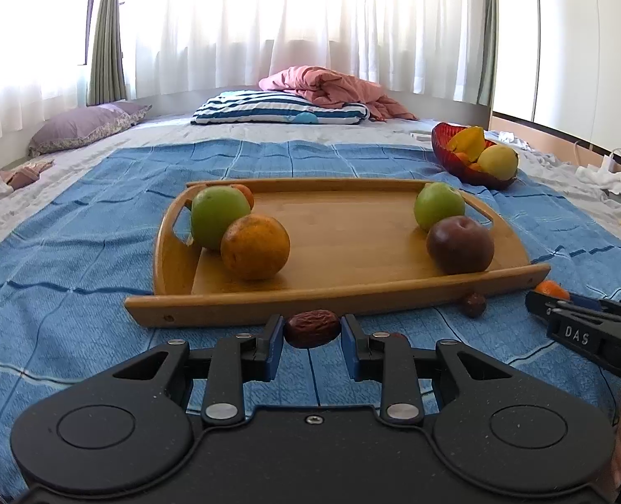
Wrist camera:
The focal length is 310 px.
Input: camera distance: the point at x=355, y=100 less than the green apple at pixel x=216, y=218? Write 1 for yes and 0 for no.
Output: 0
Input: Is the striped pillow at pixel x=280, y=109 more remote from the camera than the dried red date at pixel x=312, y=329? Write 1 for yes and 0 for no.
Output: 1
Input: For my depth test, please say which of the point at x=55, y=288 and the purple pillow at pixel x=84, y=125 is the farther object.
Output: The purple pillow at pixel x=84, y=125 is the farther one.
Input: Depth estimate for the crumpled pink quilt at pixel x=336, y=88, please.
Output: Roughly 111.0 cm.
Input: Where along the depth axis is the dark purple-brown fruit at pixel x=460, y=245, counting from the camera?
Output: The camera is 24.3 cm from the dark purple-brown fruit at pixel x=460, y=245.
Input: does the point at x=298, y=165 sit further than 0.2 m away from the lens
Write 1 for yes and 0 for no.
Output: 1
